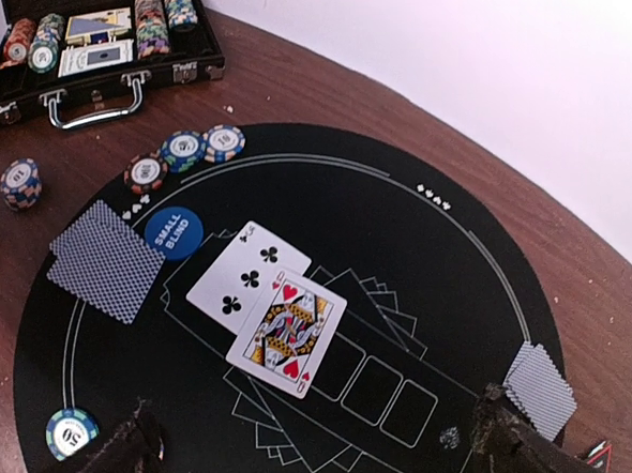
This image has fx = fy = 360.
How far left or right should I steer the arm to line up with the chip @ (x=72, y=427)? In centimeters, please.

16.0 cm to the left

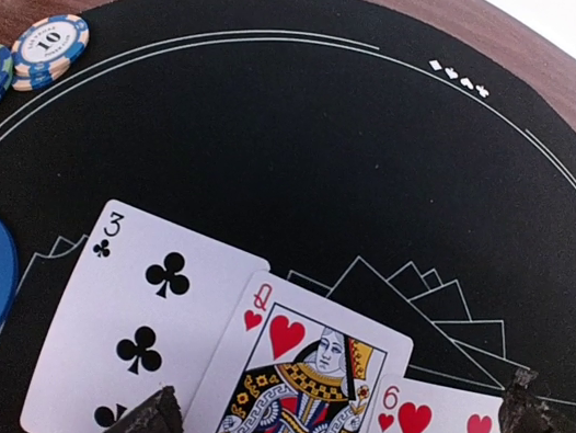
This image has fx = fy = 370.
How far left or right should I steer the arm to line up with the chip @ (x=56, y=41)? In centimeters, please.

12.7 cm to the left

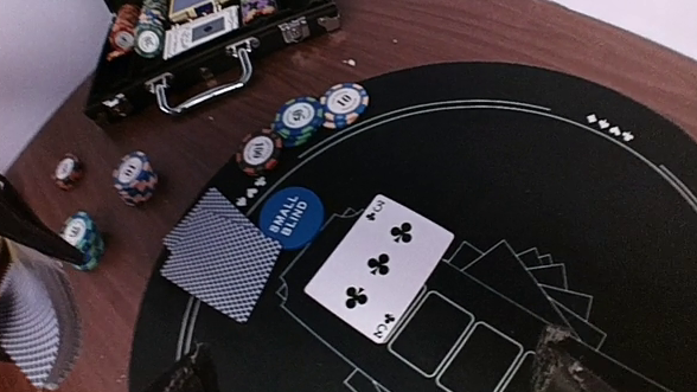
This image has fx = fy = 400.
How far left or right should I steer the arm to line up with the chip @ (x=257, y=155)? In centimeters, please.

8.9 cm to the left

